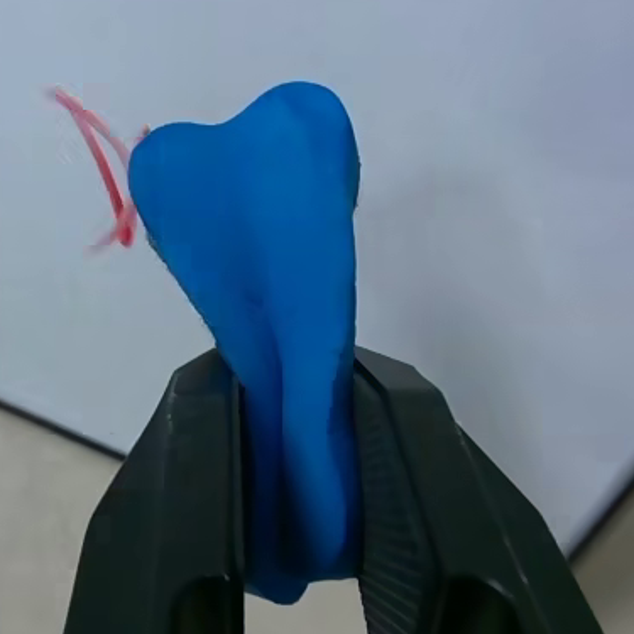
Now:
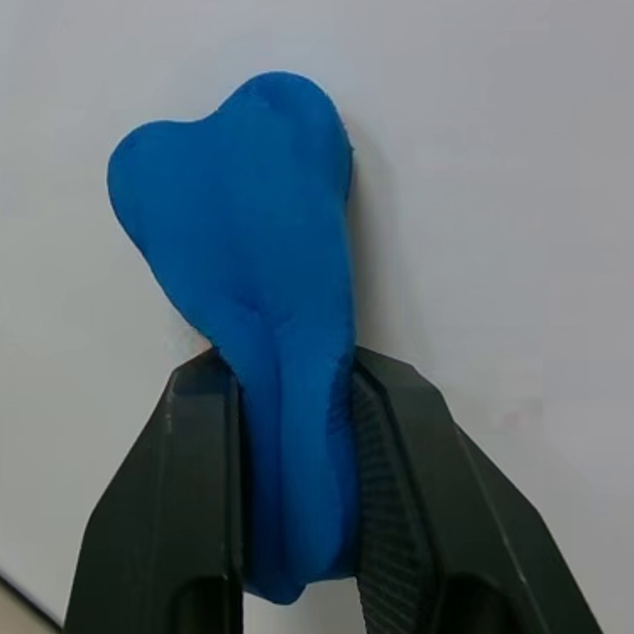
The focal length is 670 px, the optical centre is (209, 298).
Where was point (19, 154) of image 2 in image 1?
out of view
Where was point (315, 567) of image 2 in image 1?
on the gripper
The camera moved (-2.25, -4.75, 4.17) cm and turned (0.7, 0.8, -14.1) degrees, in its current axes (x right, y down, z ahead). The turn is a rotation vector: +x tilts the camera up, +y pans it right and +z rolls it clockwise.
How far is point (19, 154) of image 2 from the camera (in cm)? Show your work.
In image 1: out of view, so can't triangulate
Depth ≈ 12.3 cm
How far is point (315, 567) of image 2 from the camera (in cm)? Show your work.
In image 1: it moves with the camera, so can't triangulate
Depth ≈ 7.9 cm
